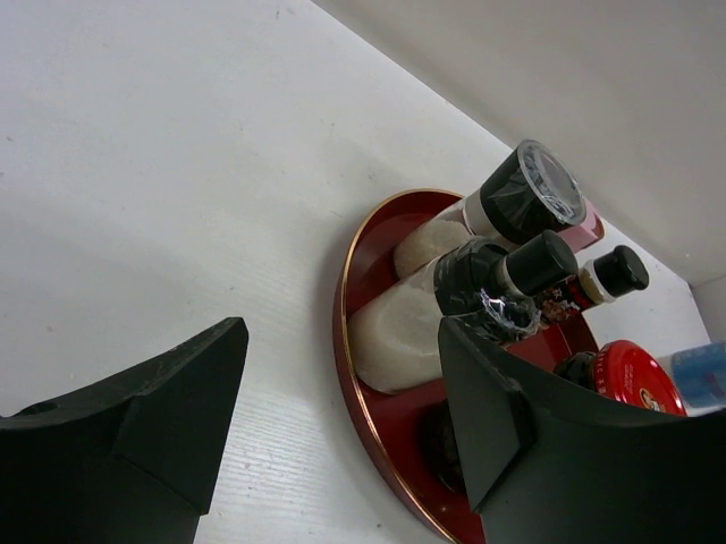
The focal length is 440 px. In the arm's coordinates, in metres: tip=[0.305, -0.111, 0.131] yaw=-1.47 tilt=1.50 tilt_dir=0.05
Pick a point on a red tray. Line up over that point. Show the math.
Red tray: pixel (383, 418)
Where the gripper would land: (216, 415)
Gap right in the picture: about 0.105 m
Gap up in the picture: about 0.016 m
Picture right, in the arm's axes = (cos(yaw), sin(yaw)) = (cos(-1.47), sin(-1.47)) = (0.101, -0.995)
Picture up, in the arm's axes = (-sin(yaw), cos(yaw)) = (0.995, 0.101)
Move = gap right * picture right + gap up * picture up = 0.105 * (0.101, -0.995) + 0.016 * (0.995, 0.101) = (0.027, -0.103) m
Goal = tip + move = (0.305, -0.111) + (0.027, -0.103) = (0.332, -0.214) m
Length of the move = sqrt(0.027^2 + (-0.103)^2) = 0.106 m
Already lined up (within 0.02 m)? 0.106 >= 0.02, so no
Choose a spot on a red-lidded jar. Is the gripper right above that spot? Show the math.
Red-lidded jar: pixel (621, 373)
Where the gripper would land: (216, 415)
Gap right in the picture: about 0.143 m
Gap up in the picture: about 0.010 m
Picture right, in the arm's axes = (cos(yaw), sin(yaw)) = (cos(-1.47), sin(-1.47)) = (0.101, -0.995)
Picture up, in the arm's axes = (-sin(yaw), cos(yaw)) = (0.995, 0.101)
Move = gap right * picture right + gap up * picture up = 0.143 * (0.101, -0.995) + 0.010 * (0.995, 0.101) = (0.024, -0.141) m
Goal = tip + move = (0.305, -0.111) + (0.024, -0.141) = (0.329, -0.252) m
Length of the move = sqrt(0.024^2 + (-0.141)^2) = 0.143 m
Lined up (within 0.02 m)? 0.143 >= 0.02, so no
